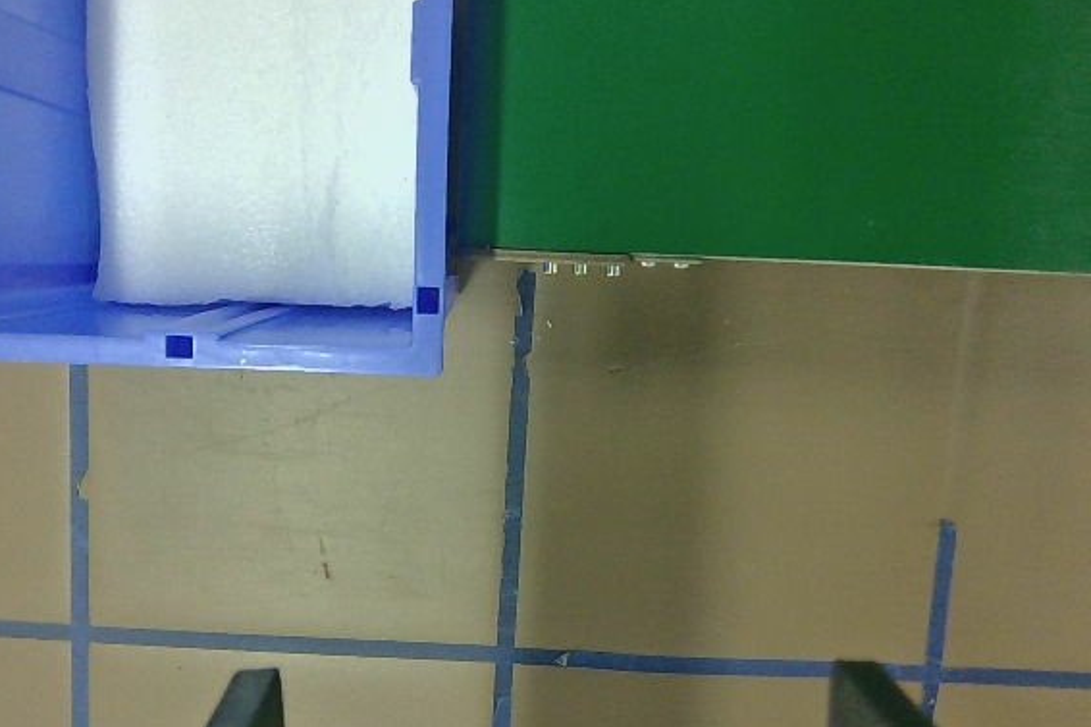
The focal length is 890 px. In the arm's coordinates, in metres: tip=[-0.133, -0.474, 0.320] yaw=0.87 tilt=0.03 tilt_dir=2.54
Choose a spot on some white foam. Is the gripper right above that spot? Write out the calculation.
White foam: at (253, 103)
Going straight down, the gripper lands at: (509, 421)
Gap right in the picture ≈ -0.122 m
Gap up in the picture ≈ 0.164 m
Picture right, in the arm's axes = (cos(yaw), sin(yaw)) = (cos(0.87), sin(0.87)) = (0.645, 0.764)
Picture up, in the arm's axes = (-sin(yaw), cos(yaw)) = (-0.764, 0.645)
Move = gap right · picture right + gap up · picture up = -0.122 · (0.645, 0.764) + 0.164 · (-0.764, 0.645) = (-0.204, 0.013) m
Target = tip + move = (-0.133, -0.474) + (-0.204, 0.013) = (-0.337, -0.461) m
Length of the move = √((-0.204)² + 0.013²) = 0.204 m
Lined up (within 0.02 m)? 0.204 ≥ 0.02, so no
